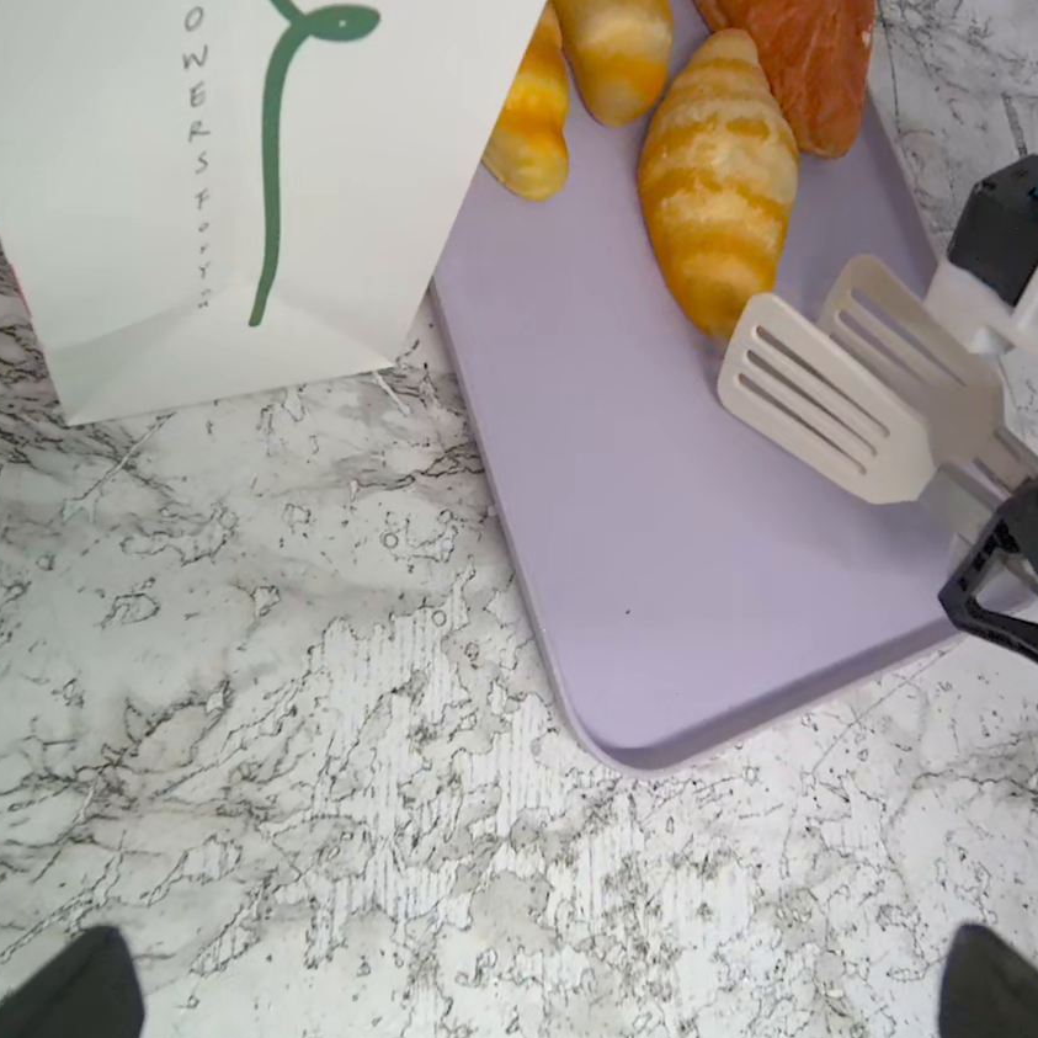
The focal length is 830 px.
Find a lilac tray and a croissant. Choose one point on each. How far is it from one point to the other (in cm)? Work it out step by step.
Lilac tray: pixel (722, 587), depth ≈ 33.5 cm
Croissant: pixel (722, 156), depth ≈ 33.3 cm
Difference across the image ≈ 16.2 cm
Depth difference = 33.5 − 33.3 = 0.2 cm
Distance = √(difference across the image² + depth difference²) = √(16.2² + 0.2²) = 16.2 cm
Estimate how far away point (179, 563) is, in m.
0.265
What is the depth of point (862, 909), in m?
0.325
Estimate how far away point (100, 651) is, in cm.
25.0
